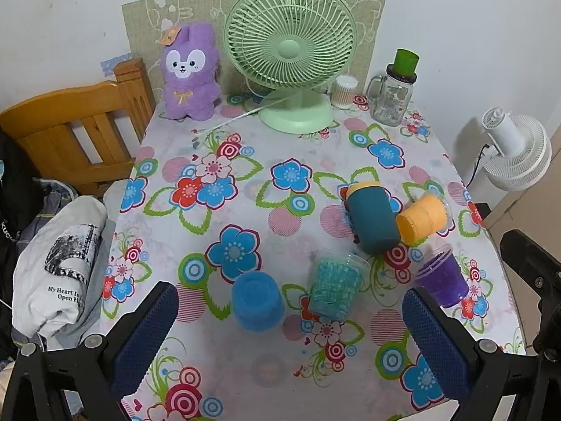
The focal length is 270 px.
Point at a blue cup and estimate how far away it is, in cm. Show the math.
Position in the image: (258, 302)
Opposite edges: (231, 306), (282, 296)
Size in pixels = sqrt((282 - 231)^2 + (306 - 296)^2) = 52 px
True size: about 5.7 cm
Distance = focal length * true size / size in pixels = 270 * 5.7 / 52 = 29.6 cm
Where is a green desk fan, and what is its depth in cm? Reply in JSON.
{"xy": [289, 36], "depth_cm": 34.8}
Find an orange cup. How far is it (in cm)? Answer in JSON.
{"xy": [426, 216], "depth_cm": 39.1}
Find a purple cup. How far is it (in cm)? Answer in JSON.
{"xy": [440, 276], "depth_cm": 33.1}
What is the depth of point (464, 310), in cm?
35.6
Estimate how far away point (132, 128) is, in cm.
66.3
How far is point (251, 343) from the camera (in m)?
0.325
